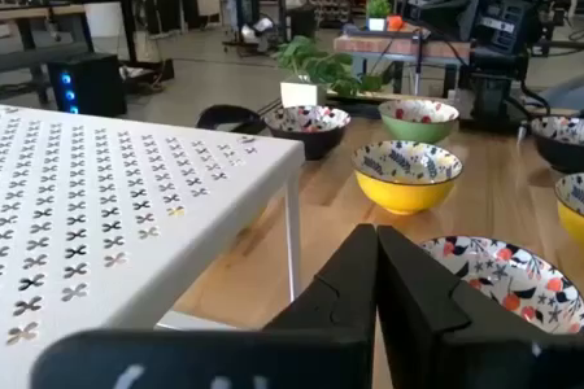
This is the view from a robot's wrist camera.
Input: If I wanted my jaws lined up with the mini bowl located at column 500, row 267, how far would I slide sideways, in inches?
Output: Right by 4.2 in
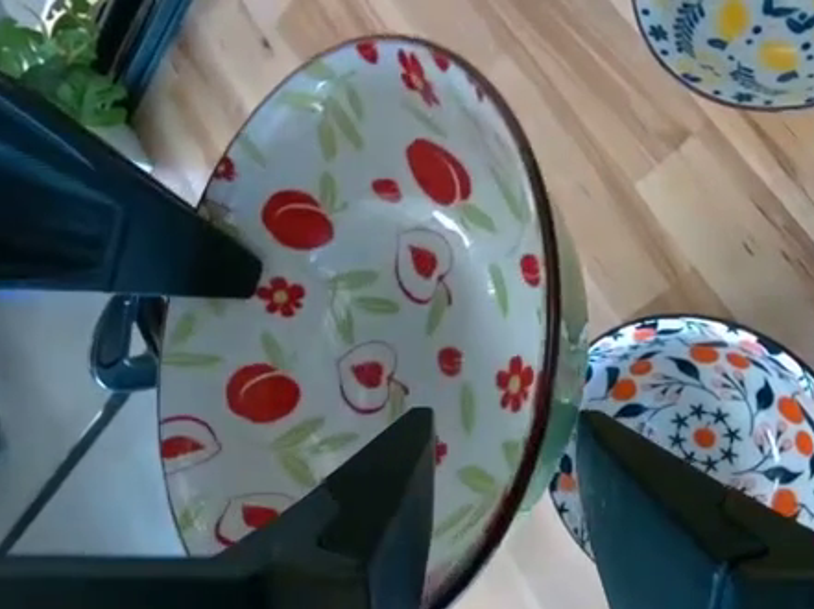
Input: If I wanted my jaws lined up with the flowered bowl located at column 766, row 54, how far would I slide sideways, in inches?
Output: Right by 4.4 in
